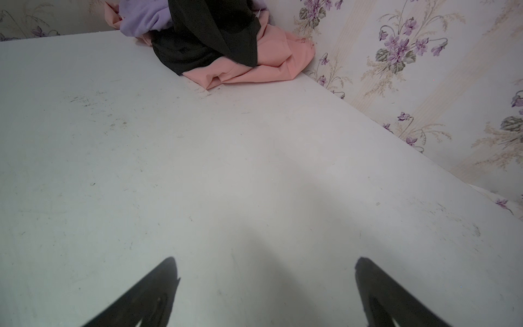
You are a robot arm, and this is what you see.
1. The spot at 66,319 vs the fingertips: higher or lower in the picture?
lower
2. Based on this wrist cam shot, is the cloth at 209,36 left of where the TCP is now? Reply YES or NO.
YES
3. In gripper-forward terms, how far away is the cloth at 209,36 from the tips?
~305 mm
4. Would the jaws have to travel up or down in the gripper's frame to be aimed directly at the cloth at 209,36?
up
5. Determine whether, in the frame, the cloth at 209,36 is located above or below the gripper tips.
above
